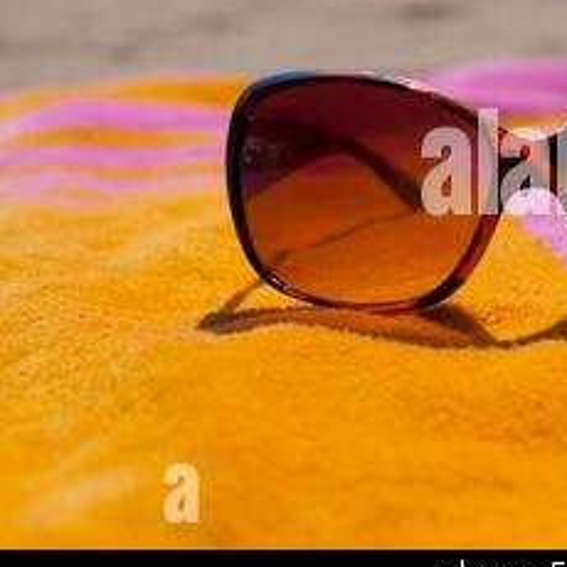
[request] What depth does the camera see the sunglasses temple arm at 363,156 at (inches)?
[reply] 19.8 inches
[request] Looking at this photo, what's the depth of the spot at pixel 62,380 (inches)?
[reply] 18.0 inches
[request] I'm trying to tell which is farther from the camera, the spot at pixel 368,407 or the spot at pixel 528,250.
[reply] the spot at pixel 528,250
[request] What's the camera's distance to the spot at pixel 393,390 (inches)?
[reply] 17.4 inches
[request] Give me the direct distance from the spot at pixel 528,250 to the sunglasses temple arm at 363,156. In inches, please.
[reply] 2.4 inches
